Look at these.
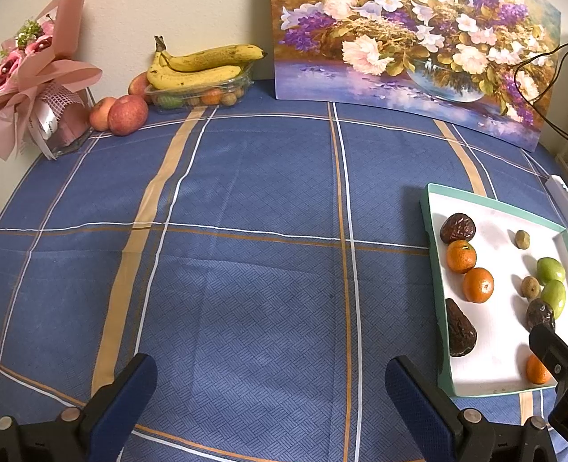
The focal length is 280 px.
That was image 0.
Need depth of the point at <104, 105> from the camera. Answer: 396 mm
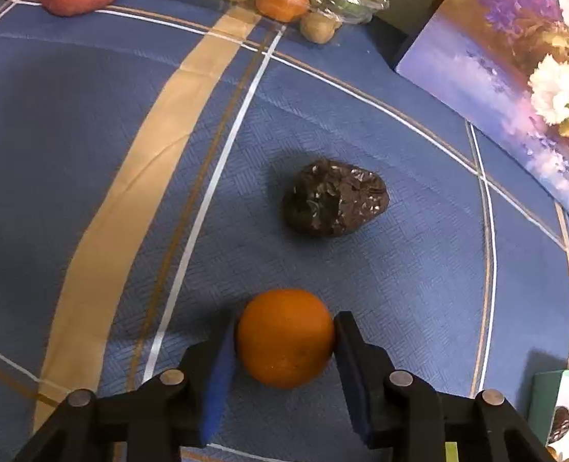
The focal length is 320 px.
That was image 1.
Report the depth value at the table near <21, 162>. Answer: 111 mm
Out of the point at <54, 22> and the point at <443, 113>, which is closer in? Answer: the point at <54, 22>
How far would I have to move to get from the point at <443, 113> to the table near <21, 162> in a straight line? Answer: 305 mm
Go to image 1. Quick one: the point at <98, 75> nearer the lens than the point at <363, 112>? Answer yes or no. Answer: yes
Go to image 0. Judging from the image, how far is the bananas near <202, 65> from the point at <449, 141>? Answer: 432 mm
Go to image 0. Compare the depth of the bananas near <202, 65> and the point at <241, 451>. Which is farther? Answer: the bananas near <202, 65>
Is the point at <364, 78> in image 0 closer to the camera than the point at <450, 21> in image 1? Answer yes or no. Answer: no
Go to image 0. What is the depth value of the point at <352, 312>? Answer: 227 mm
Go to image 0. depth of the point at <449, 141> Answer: 384 mm
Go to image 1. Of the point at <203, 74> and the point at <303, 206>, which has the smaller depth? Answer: the point at <303, 206>
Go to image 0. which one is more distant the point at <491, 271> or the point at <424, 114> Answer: the point at <424, 114>
